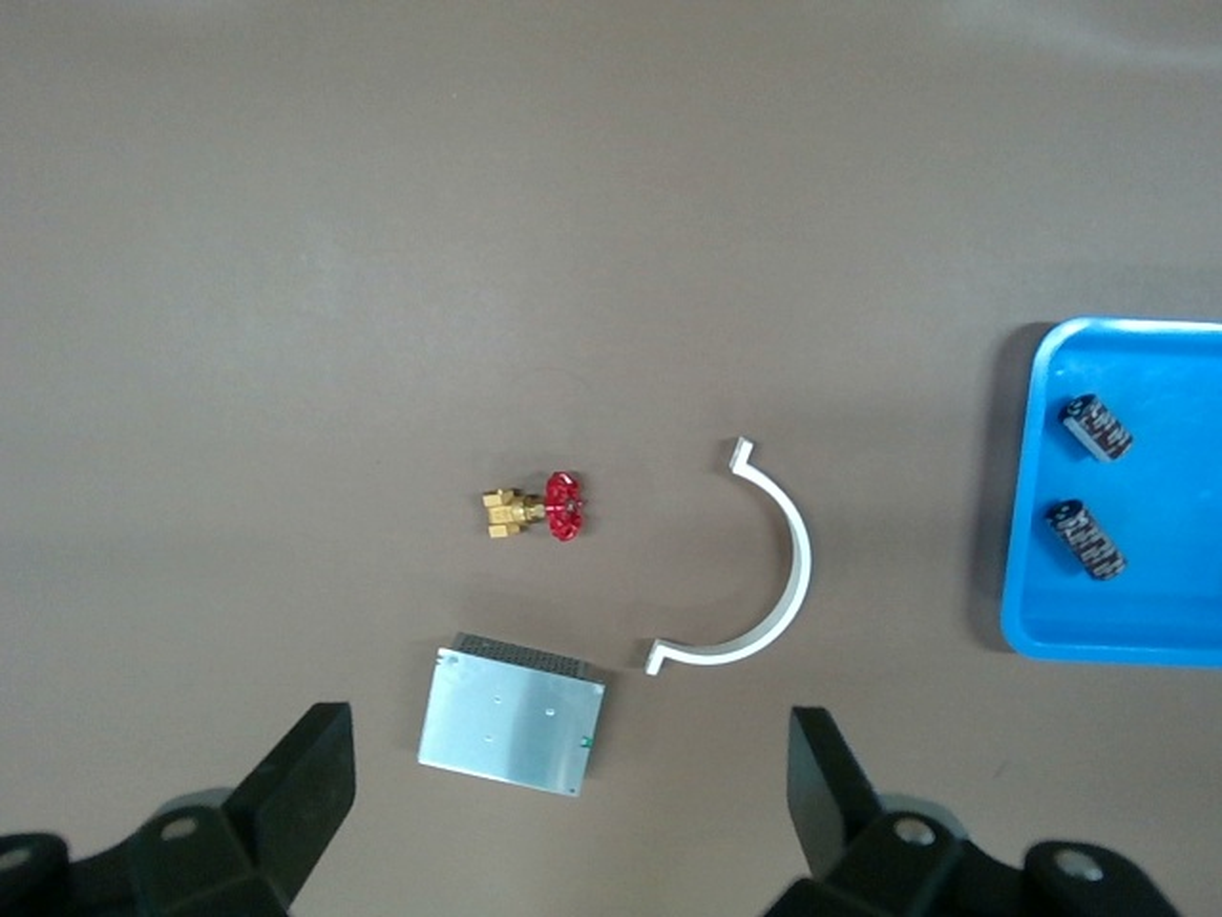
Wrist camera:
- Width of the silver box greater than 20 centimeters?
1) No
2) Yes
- 1
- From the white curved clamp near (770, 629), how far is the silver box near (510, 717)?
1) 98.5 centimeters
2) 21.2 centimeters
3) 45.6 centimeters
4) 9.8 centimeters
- 2
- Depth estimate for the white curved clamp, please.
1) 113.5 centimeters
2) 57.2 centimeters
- 2
